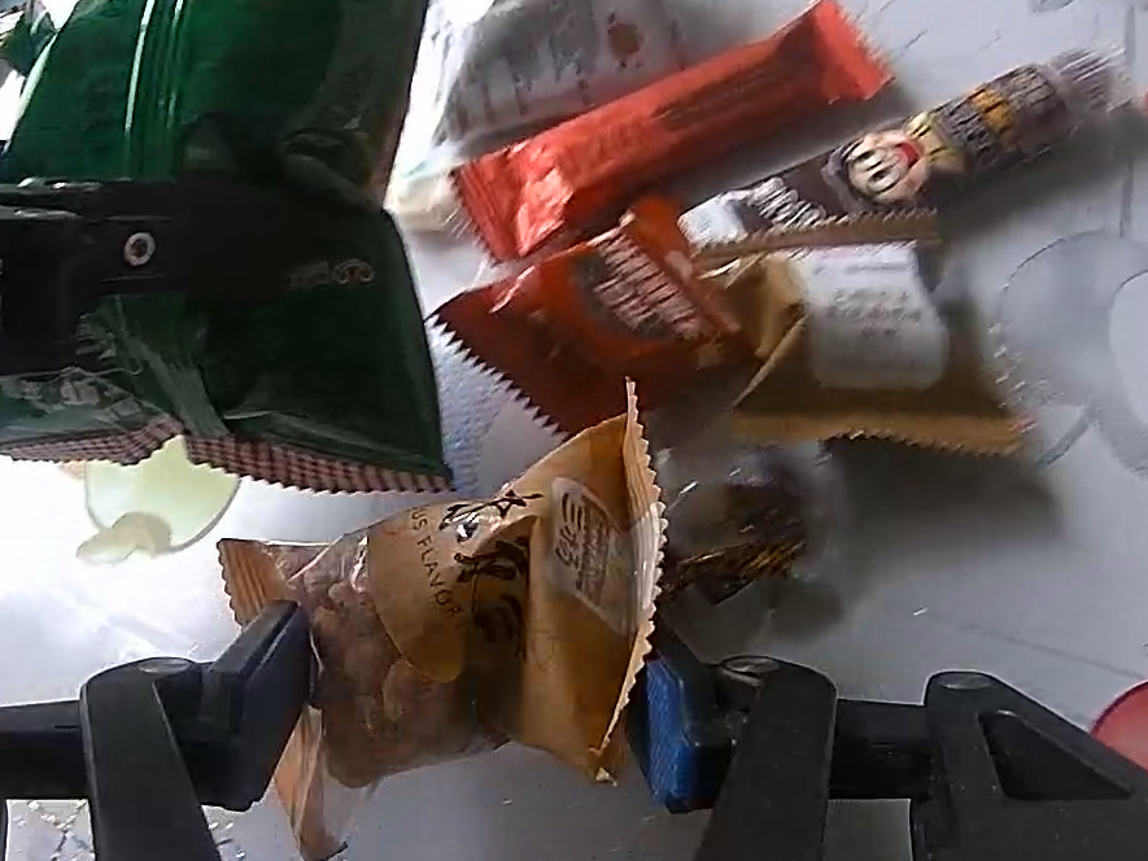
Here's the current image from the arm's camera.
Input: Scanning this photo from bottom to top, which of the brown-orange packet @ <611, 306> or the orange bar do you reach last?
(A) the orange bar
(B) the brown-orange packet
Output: A
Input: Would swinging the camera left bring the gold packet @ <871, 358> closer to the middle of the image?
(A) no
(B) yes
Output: A
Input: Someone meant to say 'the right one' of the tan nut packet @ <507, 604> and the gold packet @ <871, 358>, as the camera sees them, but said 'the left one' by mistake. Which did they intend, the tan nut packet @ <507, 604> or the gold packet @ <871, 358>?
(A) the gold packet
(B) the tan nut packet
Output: A
